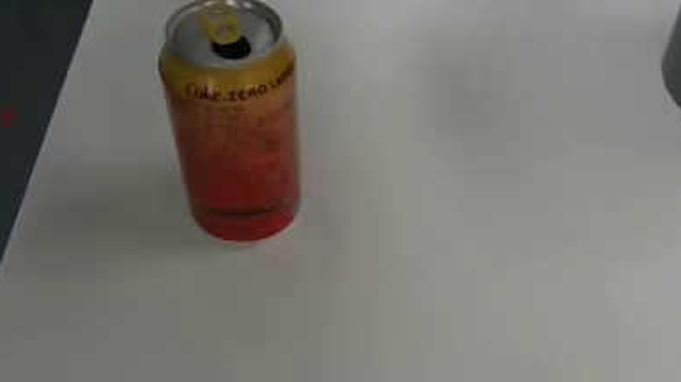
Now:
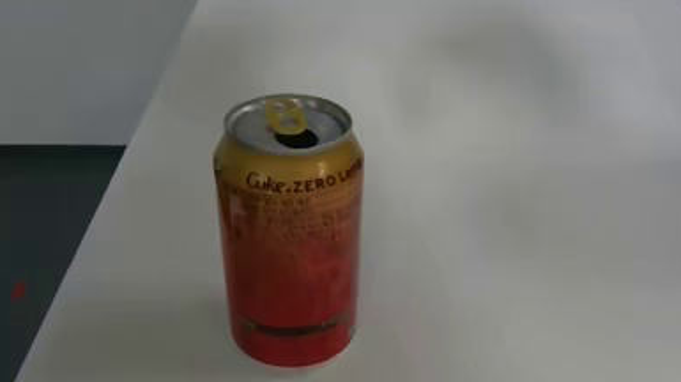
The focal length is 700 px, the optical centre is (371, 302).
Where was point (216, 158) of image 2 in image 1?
[160, 63]
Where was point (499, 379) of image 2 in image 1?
[423, 254]
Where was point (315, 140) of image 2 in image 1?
[248, 49]
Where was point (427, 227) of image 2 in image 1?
[377, 99]
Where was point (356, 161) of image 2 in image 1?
[287, 67]
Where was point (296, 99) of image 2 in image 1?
[232, 2]
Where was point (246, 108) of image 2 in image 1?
[188, 11]
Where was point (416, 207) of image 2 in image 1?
[369, 78]
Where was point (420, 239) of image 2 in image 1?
[369, 113]
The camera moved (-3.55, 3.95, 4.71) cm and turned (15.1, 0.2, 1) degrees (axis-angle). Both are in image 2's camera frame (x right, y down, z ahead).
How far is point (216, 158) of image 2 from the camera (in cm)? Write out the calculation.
Match in image 1: (160, 63)
Lens distortion: small
With the camera's turn undone = (160, 63) rotated by (-15.1, -0.2, -1) degrees = (166, 259)
Parallax in y = 259 - 158 = 101 px
Pixels from centre = 259 - 302 = -43 px
Depth = (focal length * move down - pixels from centre * move ahead) / parallax = (700 * 3.95 - (-43) * 4.71) / 101 = (2765 - (-202.53)) / 101 = 2967.53 / 101 = 29.4 cm
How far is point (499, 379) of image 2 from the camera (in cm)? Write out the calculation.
Match in image 1: (423, 254)
Lens distortion: small
With the camera's turn undone = (423, 254) rotated by (-15.1, -0.2, -1) degrees = (422, 439)
Parallax in x = 422 - 499 = -77 px
Pixels from centre = 422 - 371 = 51 px
Depth = (focal length * move right - pixels from centre * move ahead) / parallax = (700 * (-3.55) - 51 * 4.71) / (-77) = (-2485 - 240.21) / (-77) = -2725.21 / (-77) = 35.4 cm
